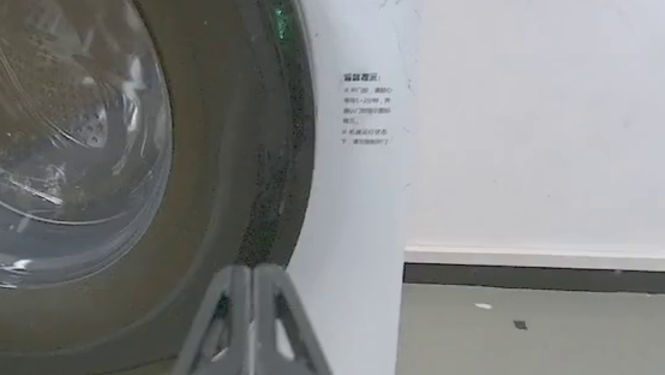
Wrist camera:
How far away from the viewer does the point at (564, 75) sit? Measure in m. Approximately 0.888 m
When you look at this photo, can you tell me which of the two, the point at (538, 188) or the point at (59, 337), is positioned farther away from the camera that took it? The point at (538, 188)
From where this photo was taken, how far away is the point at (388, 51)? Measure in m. Approximately 0.371 m
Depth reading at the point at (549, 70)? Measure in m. Approximately 0.886 m
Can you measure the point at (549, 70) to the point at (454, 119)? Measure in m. Approximately 0.138 m
